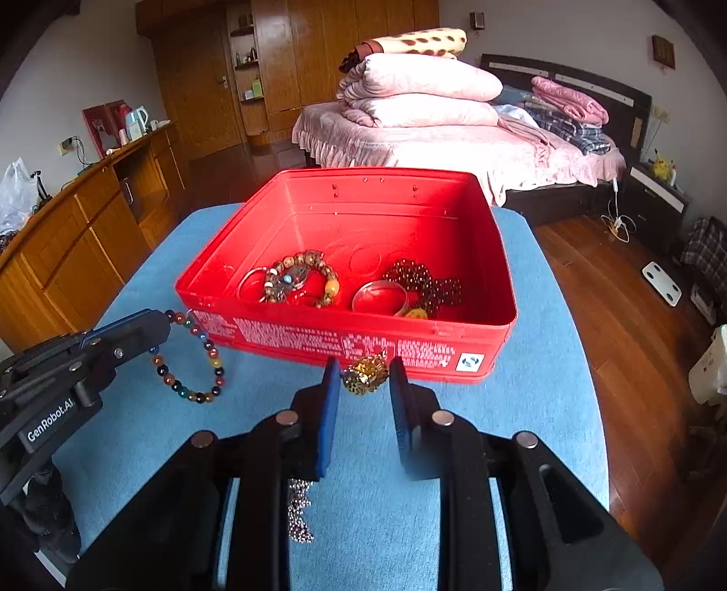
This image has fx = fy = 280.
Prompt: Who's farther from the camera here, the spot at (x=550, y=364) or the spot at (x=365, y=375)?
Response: the spot at (x=550, y=364)

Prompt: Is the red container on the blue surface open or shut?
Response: Open at the top

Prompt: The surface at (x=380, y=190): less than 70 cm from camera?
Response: yes

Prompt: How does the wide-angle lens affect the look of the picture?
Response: The view is visibly curved and distorted, with dark corners at the top.

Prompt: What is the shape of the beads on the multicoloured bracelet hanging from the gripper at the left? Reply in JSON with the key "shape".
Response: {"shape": "round"}

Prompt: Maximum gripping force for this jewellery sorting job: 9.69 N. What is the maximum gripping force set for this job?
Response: The maximum gripping force is 9.69 N.

